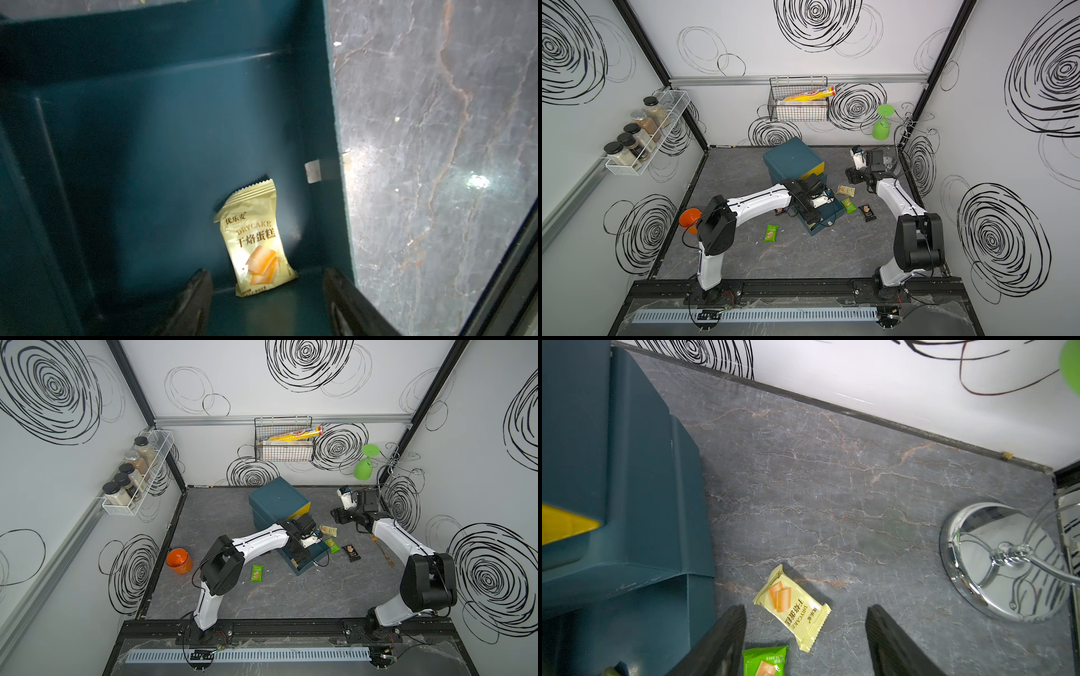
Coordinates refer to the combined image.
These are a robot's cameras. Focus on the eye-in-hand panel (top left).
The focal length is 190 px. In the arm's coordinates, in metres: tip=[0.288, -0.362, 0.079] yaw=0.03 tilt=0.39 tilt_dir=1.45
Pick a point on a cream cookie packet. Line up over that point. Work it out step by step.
Cream cookie packet: at (256, 241)
Where the gripper would land: (263, 231)
Error right in the image ≈ -0.005 m
Error up in the image ≈ -0.009 m
Image right, in the arm's axes = (cos(yaw), sin(yaw)) = (cos(0.03), sin(0.03)) = (1.000, 0.030)
Image up, in the arm's axes = (-sin(yaw), cos(yaw)) = (-0.030, 1.000)
Move = error right × image right + error up × image up = -0.005 × (1.000, 0.030) + (-0.009) × (-0.030, 1.000) = (-0.005, -0.009) m
Goal = tip + move = (0.288, -0.362) + (-0.005, -0.009) = (0.283, -0.371) m
Length of the move = √((-0.005)² + (-0.009)²) = 0.010 m
Lined up to begin with (within 0.02 m)? 0.010 < 0.02, so yes
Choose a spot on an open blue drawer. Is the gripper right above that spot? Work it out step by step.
Open blue drawer: at (145, 131)
Where the gripper would land: (263, 231)
Error right in the image ≈ -0.091 m
Error up in the image ≈ 0.075 m
Image right, in the arm's axes = (cos(yaw), sin(yaw)) = (cos(0.03), sin(0.03)) = (1.000, 0.030)
Image up, in the arm's axes = (-sin(yaw), cos(yaw)) = (-0.030, 1.000)
Move = error right × image right + error up × image up = -0.091 × (1.000, 0.030) + 0.075 × (-0.030, 1.000) = (-0.093, 0.072) m
Goal = tip + move = (0.288, -0.362) + (-0.093, 0.072) = (0.195, -0.290) m
Length of the move = √((-0.093)² + 0.072²) = 0.118 m
Lined up (within 0.02 m)? 0.118 ≥ 0.02, so no
